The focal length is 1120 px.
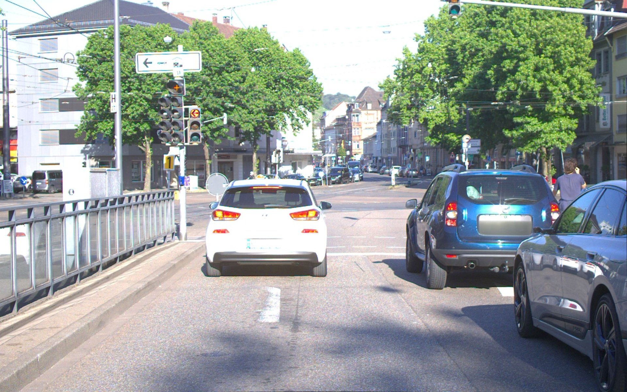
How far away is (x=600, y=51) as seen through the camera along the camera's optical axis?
72098 millimetres

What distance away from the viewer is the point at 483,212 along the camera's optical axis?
14.1 m

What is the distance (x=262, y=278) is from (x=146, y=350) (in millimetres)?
6983

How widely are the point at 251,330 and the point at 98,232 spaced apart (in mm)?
3598

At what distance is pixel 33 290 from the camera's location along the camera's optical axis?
35.5ft

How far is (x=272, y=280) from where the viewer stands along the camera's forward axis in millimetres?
16274

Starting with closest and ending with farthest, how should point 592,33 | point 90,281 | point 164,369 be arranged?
point 164,369
point 90,281
point 592,33

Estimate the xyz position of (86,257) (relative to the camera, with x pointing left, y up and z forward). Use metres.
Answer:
(2.65, -0.77, 13.16)

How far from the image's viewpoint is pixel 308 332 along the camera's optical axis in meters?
10.9

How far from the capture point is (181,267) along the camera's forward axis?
1720 cm

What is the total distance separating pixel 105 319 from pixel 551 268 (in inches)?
169

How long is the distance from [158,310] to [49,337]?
3096 millimetres

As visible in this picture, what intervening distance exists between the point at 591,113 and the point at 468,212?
6432 centimetres

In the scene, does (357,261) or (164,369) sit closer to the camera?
(164,369)

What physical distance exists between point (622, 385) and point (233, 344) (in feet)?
12.8

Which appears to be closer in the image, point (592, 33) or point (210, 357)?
point (210, 357)

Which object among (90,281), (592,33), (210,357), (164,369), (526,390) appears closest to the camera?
(526,390)

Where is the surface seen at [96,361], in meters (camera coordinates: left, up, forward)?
(1.75, -1.37, 9.11)

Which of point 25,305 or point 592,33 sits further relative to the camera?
point 592,33

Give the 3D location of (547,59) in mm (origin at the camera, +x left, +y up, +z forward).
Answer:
(-15609, 8696, 73897)

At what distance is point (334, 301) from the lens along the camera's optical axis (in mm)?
13490

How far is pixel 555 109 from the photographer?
240ft

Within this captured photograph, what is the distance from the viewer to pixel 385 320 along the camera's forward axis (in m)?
11.9
